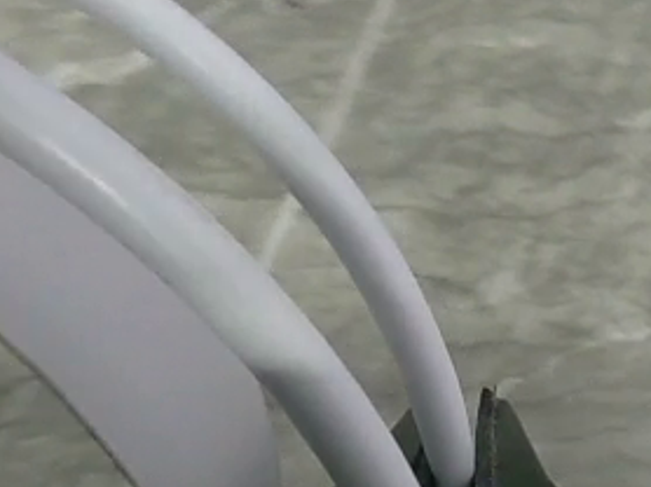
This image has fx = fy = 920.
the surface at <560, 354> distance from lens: 27.8 cm
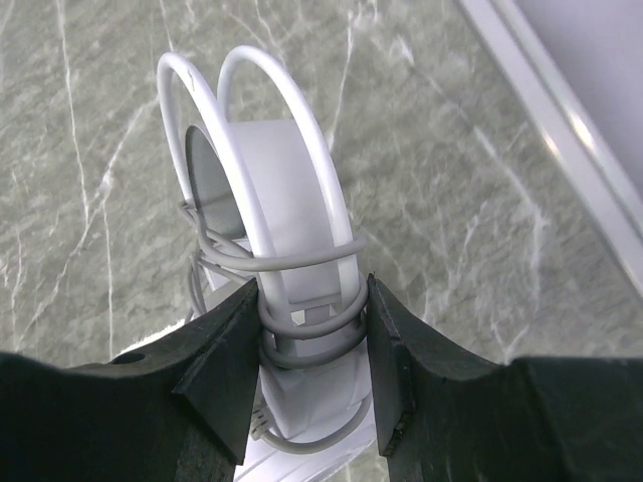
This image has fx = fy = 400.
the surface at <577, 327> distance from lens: 31.5 cm
